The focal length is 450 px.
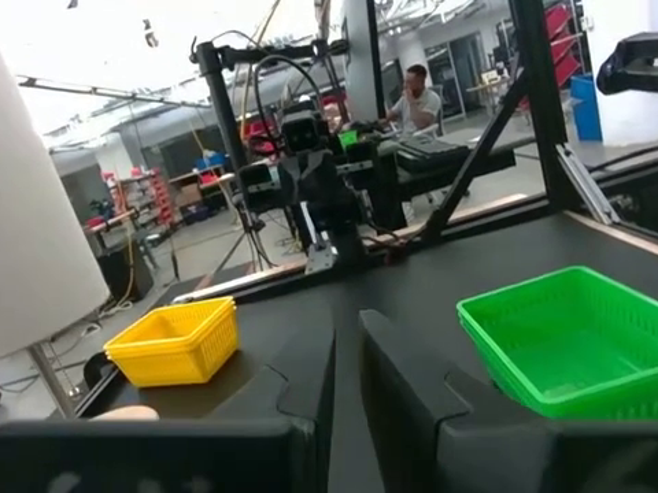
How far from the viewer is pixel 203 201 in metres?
4.378

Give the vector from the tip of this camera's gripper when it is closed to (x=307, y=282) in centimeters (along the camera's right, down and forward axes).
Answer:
(-4.1, 4.0, 62.9)

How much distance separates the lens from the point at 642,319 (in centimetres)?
32.2

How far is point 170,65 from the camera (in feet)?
13.434

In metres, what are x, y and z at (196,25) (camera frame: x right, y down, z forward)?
(-1.229, -2.051, 4.045)

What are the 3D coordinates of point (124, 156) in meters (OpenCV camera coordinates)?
(-1.960, -0.858, 4.131)

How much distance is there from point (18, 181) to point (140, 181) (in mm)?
4140

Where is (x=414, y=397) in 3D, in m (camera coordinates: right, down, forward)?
(0.012, 0.022, 0.065)

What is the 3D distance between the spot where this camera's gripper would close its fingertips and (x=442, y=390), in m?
0.046

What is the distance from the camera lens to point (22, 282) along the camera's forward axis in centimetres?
31.9

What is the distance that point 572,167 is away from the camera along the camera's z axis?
26.68 inches

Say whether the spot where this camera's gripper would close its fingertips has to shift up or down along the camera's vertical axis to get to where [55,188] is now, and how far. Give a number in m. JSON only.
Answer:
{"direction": "up", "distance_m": 0.070}

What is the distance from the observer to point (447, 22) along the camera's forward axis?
11.951ft

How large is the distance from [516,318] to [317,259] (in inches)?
16.53

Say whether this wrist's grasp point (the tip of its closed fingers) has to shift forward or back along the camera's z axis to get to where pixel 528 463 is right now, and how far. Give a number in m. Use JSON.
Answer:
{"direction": "back", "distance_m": 0.071}

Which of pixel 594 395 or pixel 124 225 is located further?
pixel 124 225

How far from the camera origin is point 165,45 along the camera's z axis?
13.260 feet

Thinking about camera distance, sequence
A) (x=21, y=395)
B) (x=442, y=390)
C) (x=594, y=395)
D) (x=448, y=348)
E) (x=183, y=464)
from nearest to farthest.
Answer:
(x=183, y=464) → (x=442, y=390) → (x=594, y=395) → (x=448, y=348) → (x=21, y=395)

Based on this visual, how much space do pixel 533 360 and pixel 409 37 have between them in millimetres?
3704

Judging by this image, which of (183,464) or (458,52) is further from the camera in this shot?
(458,52)

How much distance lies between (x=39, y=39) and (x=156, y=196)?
5.533 feet

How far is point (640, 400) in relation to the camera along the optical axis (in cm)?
26.1

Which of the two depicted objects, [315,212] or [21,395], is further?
[21,395]

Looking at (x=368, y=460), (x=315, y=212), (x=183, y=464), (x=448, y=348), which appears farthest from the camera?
(x=315, y=212)

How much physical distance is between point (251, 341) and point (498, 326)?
33.3 centimetres

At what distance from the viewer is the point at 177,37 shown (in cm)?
404.6

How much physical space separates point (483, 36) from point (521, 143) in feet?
11.454
